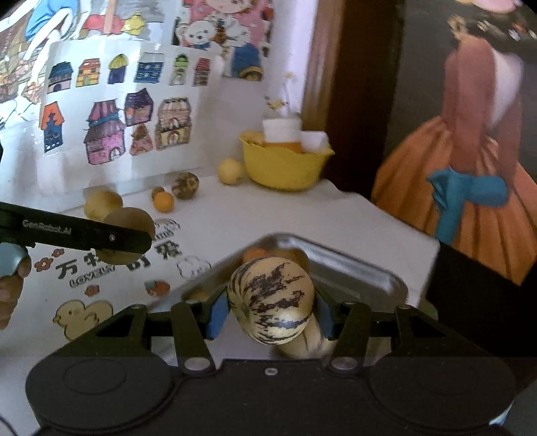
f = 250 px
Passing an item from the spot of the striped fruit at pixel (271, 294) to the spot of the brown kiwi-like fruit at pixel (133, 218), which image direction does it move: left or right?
left

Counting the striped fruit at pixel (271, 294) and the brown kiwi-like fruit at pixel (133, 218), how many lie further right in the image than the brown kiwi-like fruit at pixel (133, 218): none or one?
one

